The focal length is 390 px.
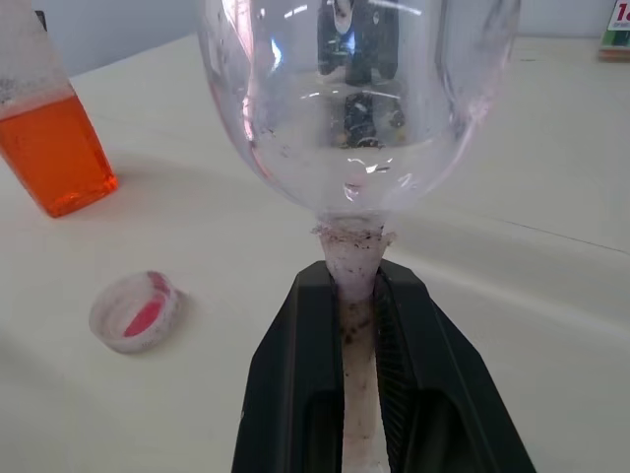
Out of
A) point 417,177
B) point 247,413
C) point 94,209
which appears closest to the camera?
point 247,413

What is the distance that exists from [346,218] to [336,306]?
1.9cm

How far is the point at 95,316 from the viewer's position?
0.185 meters

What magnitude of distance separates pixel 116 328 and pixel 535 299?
192 millimetres

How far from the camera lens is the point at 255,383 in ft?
0.201

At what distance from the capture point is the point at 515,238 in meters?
0.203

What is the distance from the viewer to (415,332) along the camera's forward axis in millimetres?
66

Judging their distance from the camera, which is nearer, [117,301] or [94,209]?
[117,301]

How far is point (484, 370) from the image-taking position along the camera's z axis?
0.206 feet

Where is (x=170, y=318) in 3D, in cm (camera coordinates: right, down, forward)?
(-6.5, 3.8, 18.1)

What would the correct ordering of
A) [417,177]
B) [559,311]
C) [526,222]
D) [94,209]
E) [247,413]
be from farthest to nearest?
[94,209]
[526,222]
[559,311]
[417,177]
[247,413]

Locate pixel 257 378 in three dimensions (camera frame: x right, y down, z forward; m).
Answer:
(-0.008, 0.023, 0.062)

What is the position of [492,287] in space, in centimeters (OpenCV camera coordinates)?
(8.5, 2.3, 17.9)

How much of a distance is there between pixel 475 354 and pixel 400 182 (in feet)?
0.125

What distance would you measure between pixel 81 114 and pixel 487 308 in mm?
283

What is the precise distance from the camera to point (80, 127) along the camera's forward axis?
27.0 cm

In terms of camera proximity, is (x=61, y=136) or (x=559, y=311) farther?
(x=61, y=136)

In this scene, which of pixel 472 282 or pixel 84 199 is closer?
pixel 472 282

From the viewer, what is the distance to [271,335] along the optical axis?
6.9 centimetres

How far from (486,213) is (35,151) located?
0.942 feet

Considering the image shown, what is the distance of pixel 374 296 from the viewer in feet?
0.276

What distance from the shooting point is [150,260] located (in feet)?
0.719

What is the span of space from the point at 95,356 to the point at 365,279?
14.7 cm
